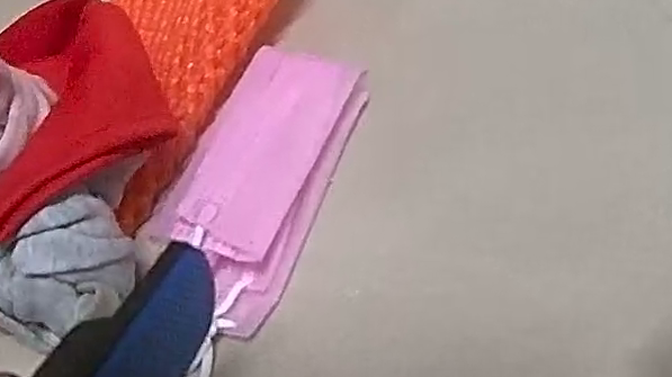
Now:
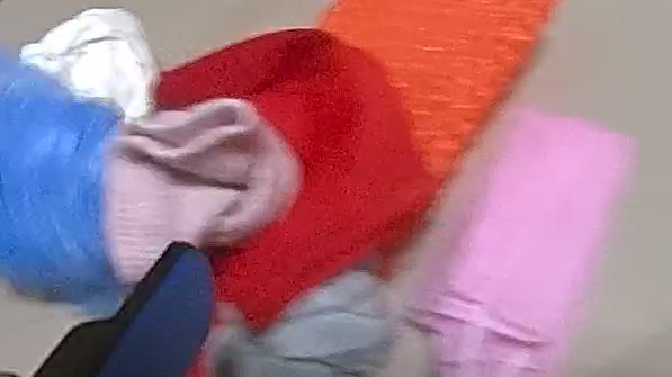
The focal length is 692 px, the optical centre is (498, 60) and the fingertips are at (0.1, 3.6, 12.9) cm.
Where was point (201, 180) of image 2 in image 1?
out of view
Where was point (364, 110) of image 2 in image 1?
[102, 54]
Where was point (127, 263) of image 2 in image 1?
out of view
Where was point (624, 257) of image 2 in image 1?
[354, 184]
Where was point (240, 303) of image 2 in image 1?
out of view
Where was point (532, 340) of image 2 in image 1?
[244, 259]
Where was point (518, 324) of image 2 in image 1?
[231, 244]
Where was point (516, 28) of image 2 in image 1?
out of view
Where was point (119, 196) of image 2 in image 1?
out of view
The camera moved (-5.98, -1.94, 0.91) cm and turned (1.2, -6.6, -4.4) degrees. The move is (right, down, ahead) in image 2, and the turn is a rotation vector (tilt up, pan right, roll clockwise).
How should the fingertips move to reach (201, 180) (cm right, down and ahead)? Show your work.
In image 1: out of view, so can't triangulate
Estimated depth ~ 15.7 cm
Right of the camera ~ -7.3 cm
Down from the camera ~ 3.0 cm
Offset = (right, down, depth) - fingertips = (-7.3, 3.0, 15.7) - (0.1, 3.6, 12.9) = (-7.4, -0.6, 2.8) cm
Between the fingers? no
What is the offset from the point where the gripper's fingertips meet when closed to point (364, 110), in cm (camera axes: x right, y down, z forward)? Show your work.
In image 1: (102, 54)
Lens distortion: too large to triangulate
Estimated depth ~ 18.5 cm
Right of the camera = (x - centre x) * depth / focal length = (364 - 498) * 18.5 / 692 = -3.6 cm
Down from the camera = (y - centre y) * depth / focal length = (110 - 60) * 18.5 / 692 = 1.3 cm
Offset = (right, down, depth) - fingertips = (-3.6, 1.3, 18.5) - (0.1, 3.6, 12.9) = (-3.7, -2.3, 5.6) cm
Between the fingers? no
